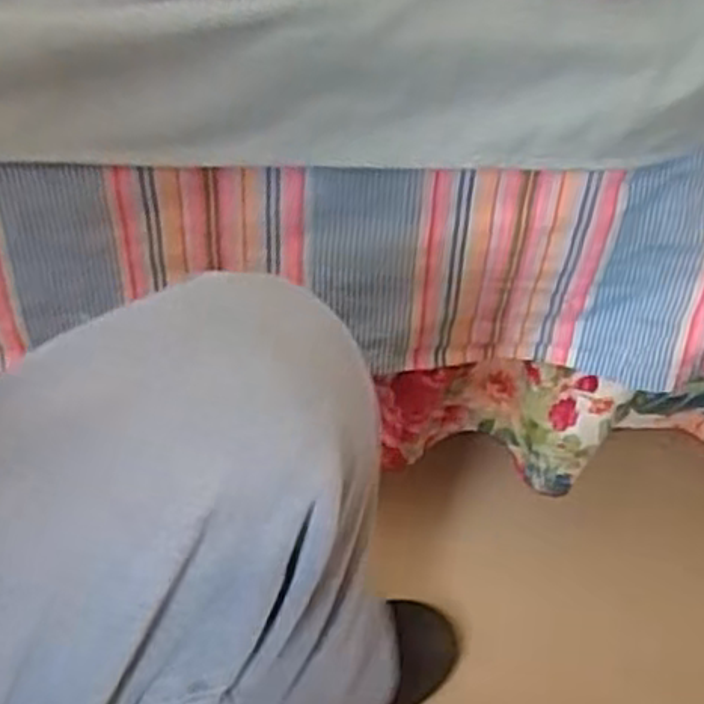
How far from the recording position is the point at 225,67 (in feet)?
1.68

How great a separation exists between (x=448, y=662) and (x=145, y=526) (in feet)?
1.69

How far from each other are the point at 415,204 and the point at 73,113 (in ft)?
0.64

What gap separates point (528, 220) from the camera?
0.58 meters

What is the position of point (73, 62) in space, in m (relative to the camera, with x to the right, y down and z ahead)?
(-0.142, -0.148, 0.508)

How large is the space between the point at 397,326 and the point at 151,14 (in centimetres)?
23.8

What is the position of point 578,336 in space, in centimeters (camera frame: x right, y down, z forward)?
(15.3, -1.0, 66.0)

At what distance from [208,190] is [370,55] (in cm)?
12.4

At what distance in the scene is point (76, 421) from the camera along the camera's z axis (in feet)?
1.06

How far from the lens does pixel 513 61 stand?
1.720 feet

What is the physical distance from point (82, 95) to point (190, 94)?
0.06m

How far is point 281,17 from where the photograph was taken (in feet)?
1.65

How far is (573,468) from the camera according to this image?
0.73m

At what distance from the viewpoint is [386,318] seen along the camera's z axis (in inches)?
24.56

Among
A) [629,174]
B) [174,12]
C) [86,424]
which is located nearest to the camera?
[86,424]

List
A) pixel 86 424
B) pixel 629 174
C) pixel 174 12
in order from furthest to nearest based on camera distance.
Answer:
pixel 629 174
pixel 174 12
pixel 86 424

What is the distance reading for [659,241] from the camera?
2.009 ft

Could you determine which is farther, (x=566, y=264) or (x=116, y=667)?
(x=566, y=264)

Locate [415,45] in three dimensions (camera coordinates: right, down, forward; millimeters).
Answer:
(33, -159, 515)

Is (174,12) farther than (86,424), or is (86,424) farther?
(174,12)

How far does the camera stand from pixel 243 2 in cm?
50.6

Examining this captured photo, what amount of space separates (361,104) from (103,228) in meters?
0.17

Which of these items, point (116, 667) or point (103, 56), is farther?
point (103, 56)
